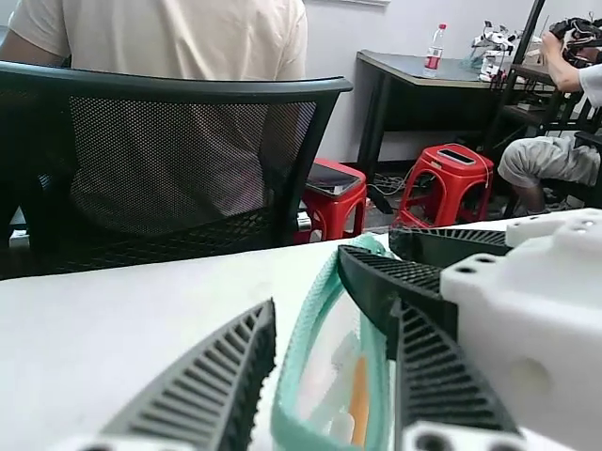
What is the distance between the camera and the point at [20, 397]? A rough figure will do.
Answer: 13 inches.
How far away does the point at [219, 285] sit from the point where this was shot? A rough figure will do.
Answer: 18 inches.
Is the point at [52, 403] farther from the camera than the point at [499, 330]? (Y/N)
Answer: Y.
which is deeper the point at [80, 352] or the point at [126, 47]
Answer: The point at [126, 47].
